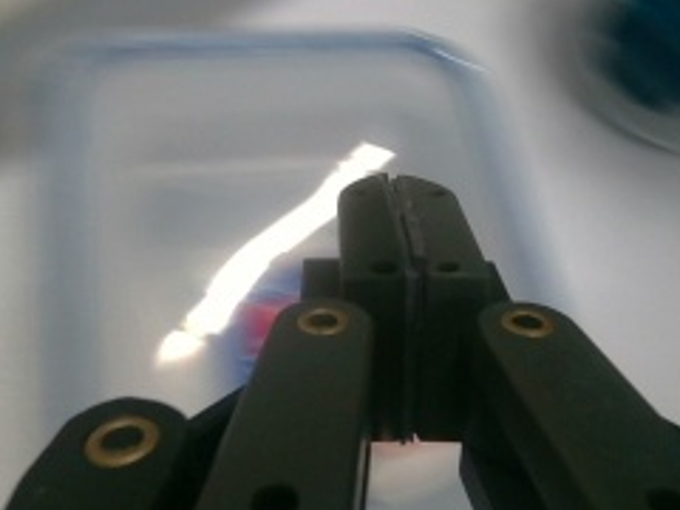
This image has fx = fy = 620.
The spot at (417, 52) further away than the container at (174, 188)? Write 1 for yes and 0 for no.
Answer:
1
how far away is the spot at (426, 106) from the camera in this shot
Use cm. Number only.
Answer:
26.2
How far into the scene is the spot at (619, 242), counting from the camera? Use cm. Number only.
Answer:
25.8
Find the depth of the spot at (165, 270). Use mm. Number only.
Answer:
210
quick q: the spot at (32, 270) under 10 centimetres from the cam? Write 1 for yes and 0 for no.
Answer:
0
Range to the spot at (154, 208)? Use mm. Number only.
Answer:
217
